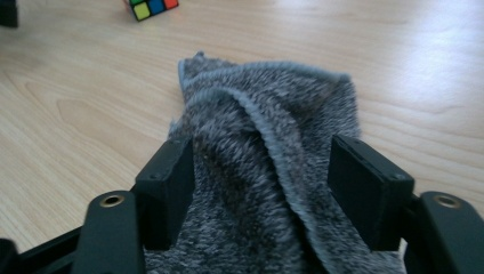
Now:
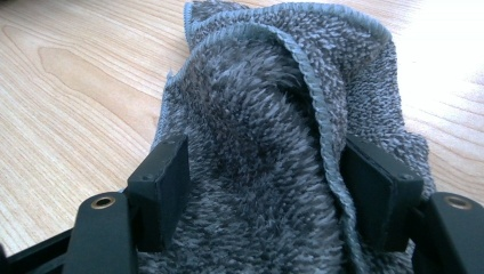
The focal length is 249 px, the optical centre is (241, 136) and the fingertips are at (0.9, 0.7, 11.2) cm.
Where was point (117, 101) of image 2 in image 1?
[125, 145]
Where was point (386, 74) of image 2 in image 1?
[348, 111]
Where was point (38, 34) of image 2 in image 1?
[56, 89]
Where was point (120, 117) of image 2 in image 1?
[128, 159]
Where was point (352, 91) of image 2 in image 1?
[321, 126]
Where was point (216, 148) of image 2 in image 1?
[210, 183]
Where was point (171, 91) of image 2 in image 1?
[174, 136]
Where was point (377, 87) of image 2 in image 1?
[341, 122]
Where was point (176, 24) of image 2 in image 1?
[173, 73]
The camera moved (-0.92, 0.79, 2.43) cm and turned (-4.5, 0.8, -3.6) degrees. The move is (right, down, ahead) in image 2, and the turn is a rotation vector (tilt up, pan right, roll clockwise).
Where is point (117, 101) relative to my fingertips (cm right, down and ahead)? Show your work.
Same point in image 1: (125, 145)
Lens distortion: small, but the parallax is too slight for a reliable depth
Estimated depth ≈ 15.2 cm
Right of the camera = (x − centre x) × depth / focal length = (117 − 241) × 15.2 / 249 = -7.6 cm
Down from the camera = (y − centre y) × depth / focal length = (101 − 136) × 15.2 / 249 = -2.1 cm
From the fingertips = (right, down, depth) − fingertips = (-7.6, -2.1, 15.2) − (0.9, 0.7, 11.2) = (-8.5, -2.8, 4.0) cm
Would closing now pinch that exact spot? no
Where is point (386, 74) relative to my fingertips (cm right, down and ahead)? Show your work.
Same point in image 1: (348, 111)
Lens distortion: small
With the camera's turn undone = (348, 111) rotated by (4.5, -0.8, 3.6) degrees = (347, 98)
Shift in x = 347 − 386 = -39 px
Pixels from centre = 347 − 241 = 106 px
Depth = (focal length × move right − pixels from centre × move ahead) / shift = (249 × (-0.92) − 106 × 2.43) / (-39) = (-229.08 − 257.58) / (-39) = -486.66 / (-39) = 12.5 cm
Right of the camera = (x − centre x) × depth / focal length = (386 − 241) × 12.5 / 249 = 7.3 cm
Down from the camera = (y − centre y) × depth / focal length = (74 − 136) × 12.5 / 249 = -3.1 cm
From the fingertips = (right, down, depth) − fingertips = (7.3, -3.1, 12.5) − (0.9, 0.7, 11.2) = (6.4, -3.8, 1.3) cm
Would closing now pinch that exact spot? no
